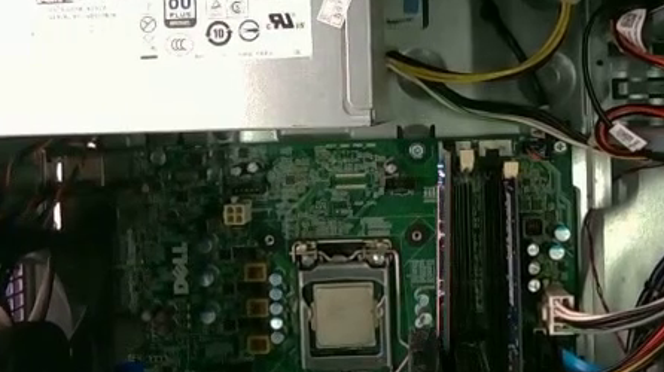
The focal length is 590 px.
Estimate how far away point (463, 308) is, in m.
0.30
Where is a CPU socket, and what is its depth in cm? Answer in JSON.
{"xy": [343, 281], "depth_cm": 29.6}
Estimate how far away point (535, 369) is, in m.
0.29
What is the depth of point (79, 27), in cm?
15.9
